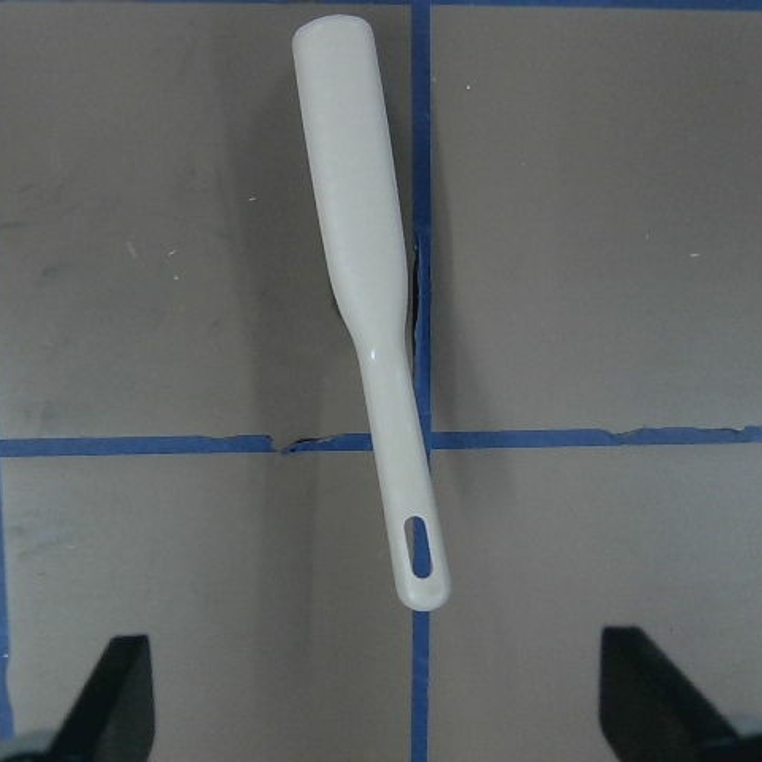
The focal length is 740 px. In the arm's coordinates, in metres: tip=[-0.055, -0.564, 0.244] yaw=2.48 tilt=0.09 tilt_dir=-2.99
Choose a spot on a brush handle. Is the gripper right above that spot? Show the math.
Brush handle: at (335, 51)
Going straight down, the gripper lands at: (315, 468)
Gap right in the image ≈ 0.011 m
Gap up in the image ≈ 0.202 m
Image right, in the arm's axes = (cos(yaw), sin(yaw)) = (cos(2.48), sin(2.48)) = (-0.789, 0.614)
Image up, in the arm's axes = (-sin(yaw), cos(yaw)) = (-0.614, -0.789)
Move = gap right × image right + gap up × image up = 0.011 × (-0.789, 0.614) + 0.202 × (-0.614, -0.789) = (-0.133, -0.153) m
Goal = tip + move = (-0.055, -0.564) + (-0.133, -0.153) = (-0.188, -0.717) m
Length of the move = √((-0.133)² + (-0.153)²) = 0.203 m
Lined up (within 0.02 m)? 0.203 ≥ 0.02, so no
